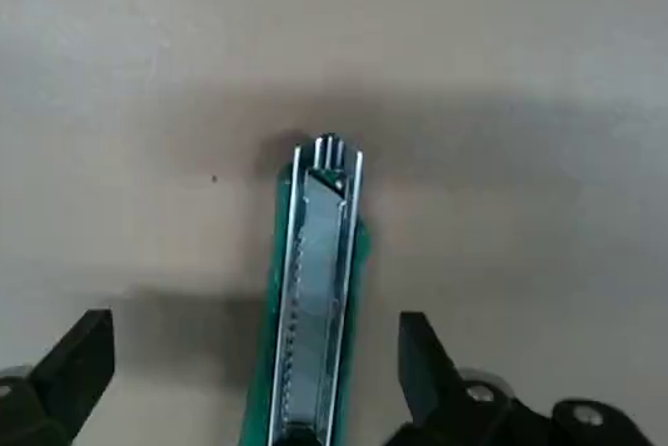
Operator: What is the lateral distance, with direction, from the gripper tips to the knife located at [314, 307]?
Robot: About 18 mm right, I think.
